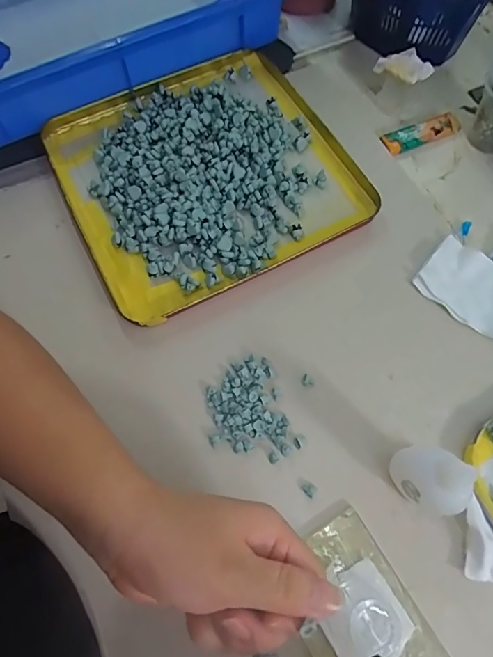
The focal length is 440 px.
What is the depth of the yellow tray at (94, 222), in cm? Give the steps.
Opposite edges: (80, 233), (320, 118)
True size ≈ 24.1 cm
Size in pixels = √((320 − 80)² + (233 − 118)²) = 266 px
Depth = focal length × true size ÷ size in pixels = 440 × 24.1 ÷ 266 = 39.9 cm
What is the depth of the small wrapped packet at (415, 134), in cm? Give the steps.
Opposite edges: (385, 146), (458, 121)
True size ≈ 7.5 cm
Size in pixels = √((458 − 385)² + (146 − 121)²) = 77 px
Depth = focal length × true size ÷ size in pixels = 440 × 7.5 ÷ 77 = 42.9 cm
